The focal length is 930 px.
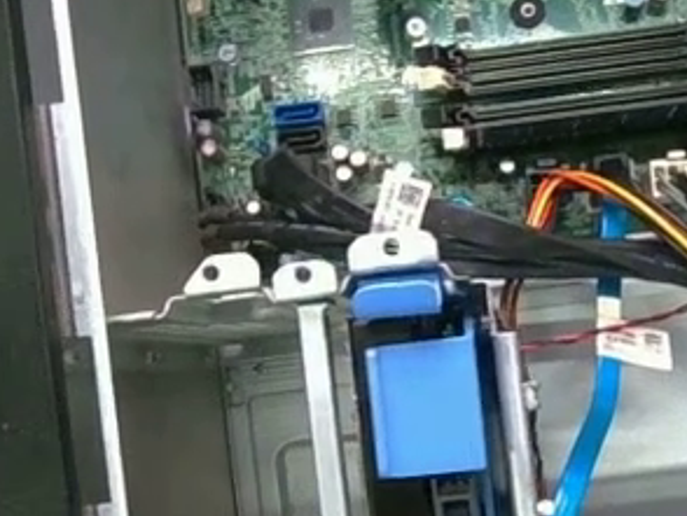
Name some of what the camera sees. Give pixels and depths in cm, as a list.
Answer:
- cage (260, 484): 33.7 cm

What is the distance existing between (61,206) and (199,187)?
0.146 metres

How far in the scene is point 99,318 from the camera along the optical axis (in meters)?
0.181

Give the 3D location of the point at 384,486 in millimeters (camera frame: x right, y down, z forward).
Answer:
(8, 46, 183)

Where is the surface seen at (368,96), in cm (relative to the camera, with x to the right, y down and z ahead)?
(0.9, -5.5, 33.3)

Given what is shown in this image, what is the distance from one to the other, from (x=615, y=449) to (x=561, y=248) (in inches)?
4.13

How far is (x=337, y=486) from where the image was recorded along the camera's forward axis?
0.598ft

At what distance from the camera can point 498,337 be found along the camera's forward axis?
0.189m

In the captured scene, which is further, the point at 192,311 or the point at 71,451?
the point at 192,311

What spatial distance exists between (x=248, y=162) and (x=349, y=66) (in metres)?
0.048

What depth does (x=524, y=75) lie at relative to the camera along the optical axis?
0.318 meters

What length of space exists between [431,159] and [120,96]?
0.112m

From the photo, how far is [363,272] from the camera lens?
0.183m

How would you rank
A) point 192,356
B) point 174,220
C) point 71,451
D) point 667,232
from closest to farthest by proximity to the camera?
point 71,451
point 667,232
point 174,220
point 192,356

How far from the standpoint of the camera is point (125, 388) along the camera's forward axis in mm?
242

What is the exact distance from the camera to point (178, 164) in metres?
0.305

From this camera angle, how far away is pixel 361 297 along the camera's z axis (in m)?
0.178

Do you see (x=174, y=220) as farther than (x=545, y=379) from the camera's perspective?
No
